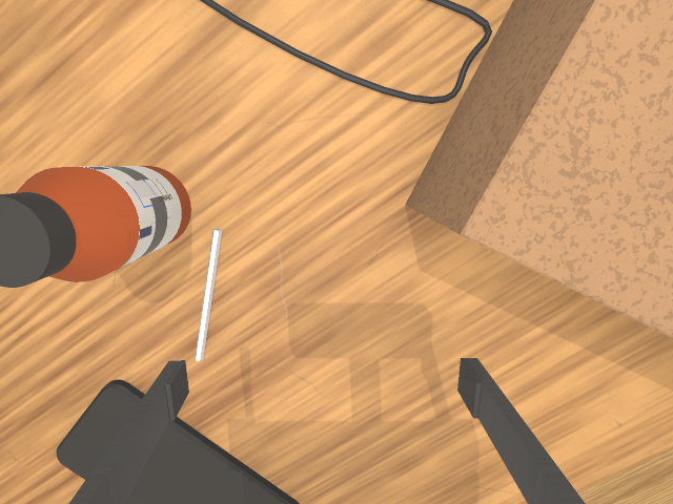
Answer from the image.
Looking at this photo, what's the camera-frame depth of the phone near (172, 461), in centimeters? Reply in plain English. Looks like 24.6 centimeters.
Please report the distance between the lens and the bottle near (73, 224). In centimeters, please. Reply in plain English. I'd estimate 12.9 centimeters.
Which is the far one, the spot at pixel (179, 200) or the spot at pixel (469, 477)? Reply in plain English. Farther: the spot at pixel (469, 477)
